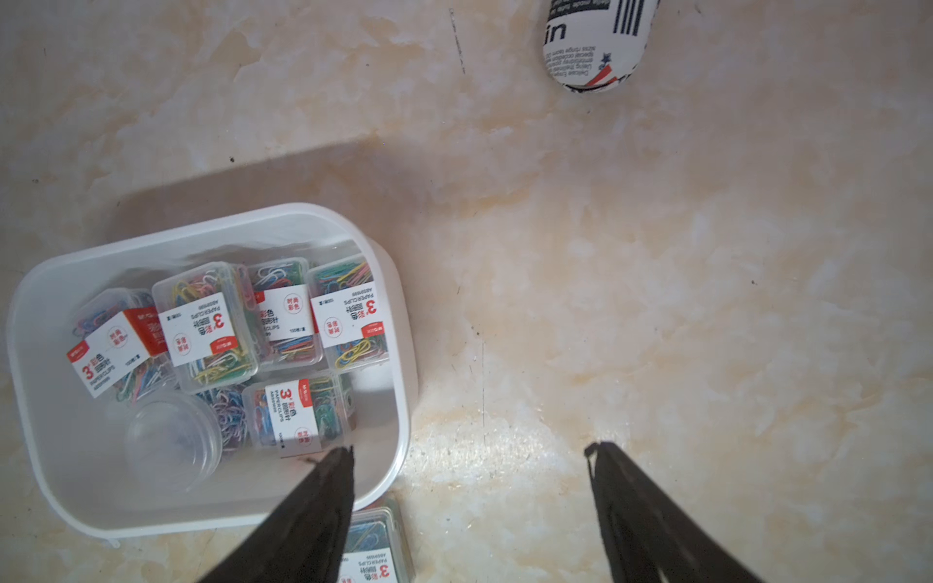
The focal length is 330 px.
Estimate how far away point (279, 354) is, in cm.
22.9
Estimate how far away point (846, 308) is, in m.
0.21
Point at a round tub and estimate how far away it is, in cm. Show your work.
Location: (174, 443)
Edges: (153, 486), (195, 398)
Size in pixels = sqrt((195 - 153)^2 + (486 - 398)^2) = 98 px
Physical size ≈ 5.8 cm
Distance from the camera = focal length * physical size / size in pixels = 330 * 5.8 / 98 = 19.5 cm
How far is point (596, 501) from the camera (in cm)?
9.4
